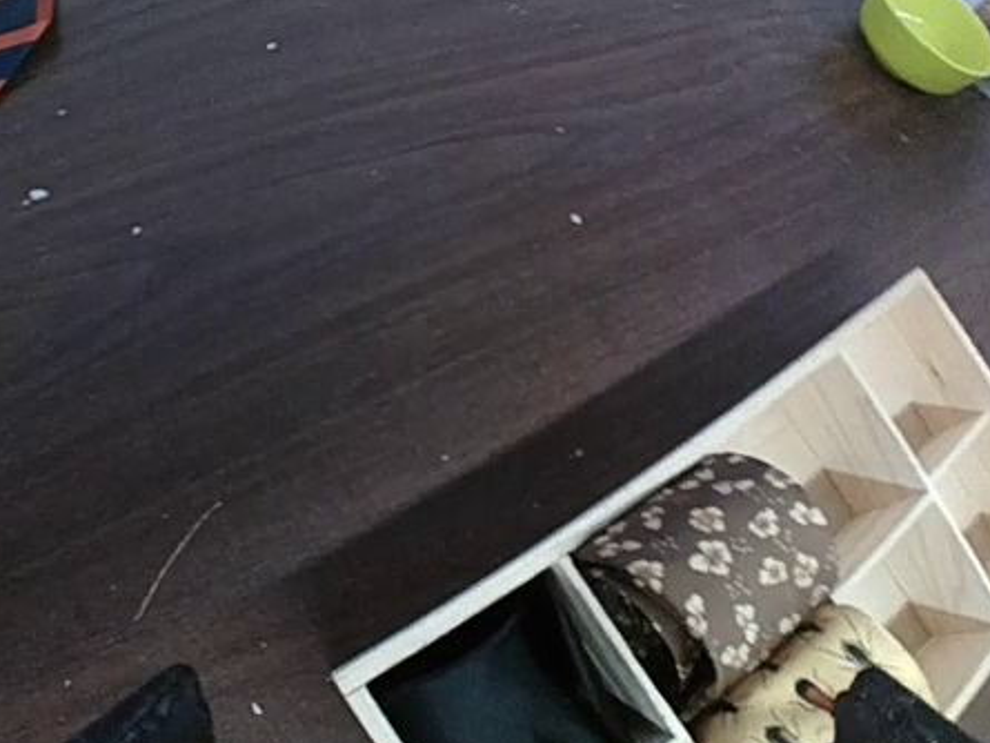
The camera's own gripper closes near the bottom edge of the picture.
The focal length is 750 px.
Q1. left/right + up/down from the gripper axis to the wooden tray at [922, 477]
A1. right: 16.8 cm, down: 8.4 cm

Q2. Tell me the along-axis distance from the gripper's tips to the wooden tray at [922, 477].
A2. 17.0 cm

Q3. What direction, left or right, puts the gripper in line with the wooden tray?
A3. right

